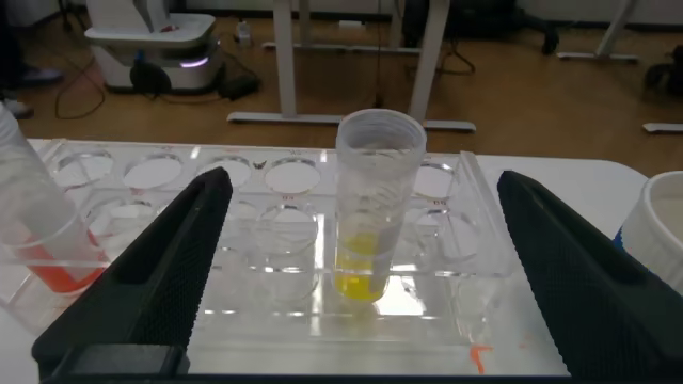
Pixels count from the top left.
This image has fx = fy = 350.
how far is it the spot at (651, 108) to the spot at (664, 26)
In m, please. Number only.
1.75
What is the depth separation between the spot at (651, 108) and the spot at (494, 37), the farther of the two? In m, please. Number only.
0.74
Work out how far the spot at (488, 272) is from the camera's viewpoint. In m, please. Number only.
0.14
If you stretched a string from the spot at (488, 272) straight to the spot at (494, 37), how long would it be? In m, please. Number only.
3.05
How far into the scene is the spot at (386, 160), counting from the camera? In m, please. Number only.
0.11
Say the depth of the spot at (248, 66). In m, please. Number only.
2.13
distance from camera to the spot at (664, 26)? In m, please. Number only.
2.96
The spot at (424, 107) is how far from the camera? In m, please. Number only.
1.58
